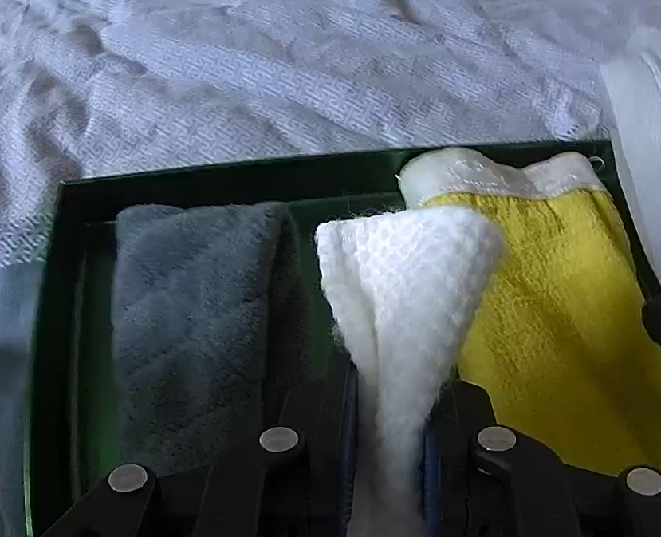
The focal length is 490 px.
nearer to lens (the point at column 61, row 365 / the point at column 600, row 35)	The point at column 61, row 365
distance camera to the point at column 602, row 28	0.34 m
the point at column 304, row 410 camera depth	0.09 m
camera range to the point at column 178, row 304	0.14 m
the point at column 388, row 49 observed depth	0.29 m
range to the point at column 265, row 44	0.28 m
